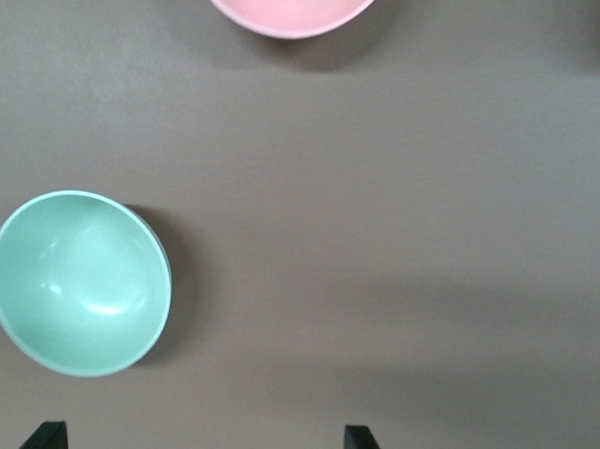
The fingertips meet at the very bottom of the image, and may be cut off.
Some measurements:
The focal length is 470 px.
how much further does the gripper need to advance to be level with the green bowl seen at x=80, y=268 8.7 inches
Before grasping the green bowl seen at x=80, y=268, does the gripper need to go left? yes
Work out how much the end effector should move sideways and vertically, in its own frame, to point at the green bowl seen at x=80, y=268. left by 4.6 inches; up by 1.2 inches
